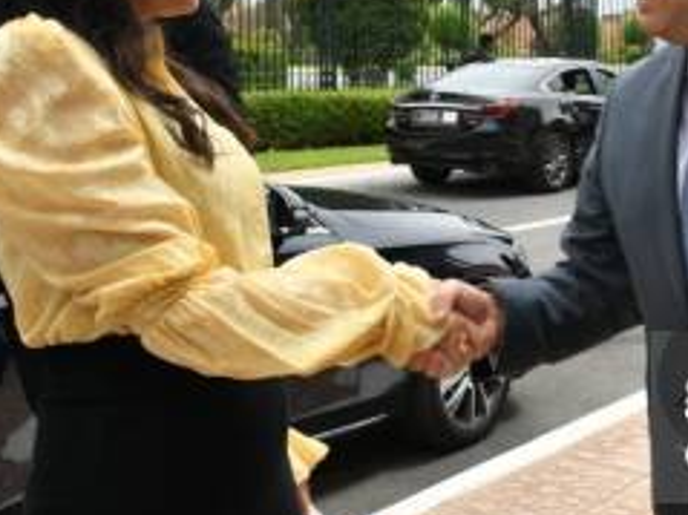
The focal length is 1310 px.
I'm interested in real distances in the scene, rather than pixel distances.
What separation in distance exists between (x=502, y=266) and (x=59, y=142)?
11.6ft

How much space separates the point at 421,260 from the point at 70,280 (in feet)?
10.5

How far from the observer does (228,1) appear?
18.6 metres

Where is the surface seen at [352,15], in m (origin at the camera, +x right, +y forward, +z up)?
(0.14, 19.78, 3.66)

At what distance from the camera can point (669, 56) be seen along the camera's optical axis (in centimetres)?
194

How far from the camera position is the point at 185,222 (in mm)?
1670

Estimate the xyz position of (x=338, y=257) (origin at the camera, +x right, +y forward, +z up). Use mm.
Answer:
(-6, 1754, 0)

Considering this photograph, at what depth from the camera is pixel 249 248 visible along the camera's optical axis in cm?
188

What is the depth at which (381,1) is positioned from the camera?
68.1 feet

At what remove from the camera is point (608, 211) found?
2.09 meters

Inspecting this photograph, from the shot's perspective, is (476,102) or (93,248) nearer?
(93,248)

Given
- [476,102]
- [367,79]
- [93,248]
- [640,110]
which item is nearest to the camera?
[93,248]

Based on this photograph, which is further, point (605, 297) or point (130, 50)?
point (605, 297)

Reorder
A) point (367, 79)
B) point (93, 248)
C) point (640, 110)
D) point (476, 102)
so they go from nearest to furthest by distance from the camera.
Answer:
point (93, 248) → point (640, 110) → point (476, 102) → point (367, 79)

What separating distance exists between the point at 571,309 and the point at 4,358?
70.8 inches

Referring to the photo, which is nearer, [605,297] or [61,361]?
[61,361]

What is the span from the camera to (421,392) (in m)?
4.90

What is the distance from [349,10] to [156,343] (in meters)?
18.6

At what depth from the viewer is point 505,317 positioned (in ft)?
6.76

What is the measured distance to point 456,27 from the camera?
22.4 meters

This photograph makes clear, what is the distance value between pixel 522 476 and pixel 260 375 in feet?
10.5

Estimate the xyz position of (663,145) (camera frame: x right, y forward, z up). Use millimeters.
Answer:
(455, 1827, 160)

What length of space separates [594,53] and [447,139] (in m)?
11.0
